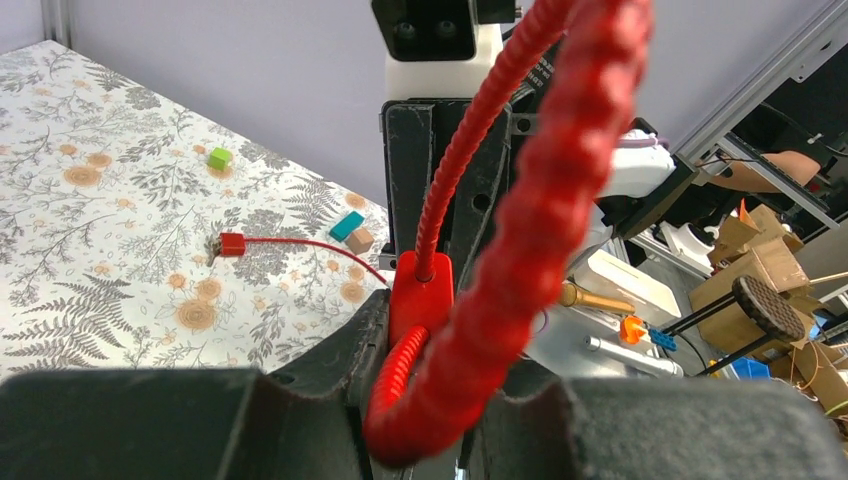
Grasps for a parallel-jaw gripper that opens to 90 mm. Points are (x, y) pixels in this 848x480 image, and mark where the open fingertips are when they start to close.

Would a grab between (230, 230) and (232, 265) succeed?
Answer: Yes

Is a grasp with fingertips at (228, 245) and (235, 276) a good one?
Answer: No

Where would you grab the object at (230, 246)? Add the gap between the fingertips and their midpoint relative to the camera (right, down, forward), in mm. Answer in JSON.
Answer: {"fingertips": [[211, 247], [250, 247]], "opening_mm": 53, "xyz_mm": [-280, 4, 615]}

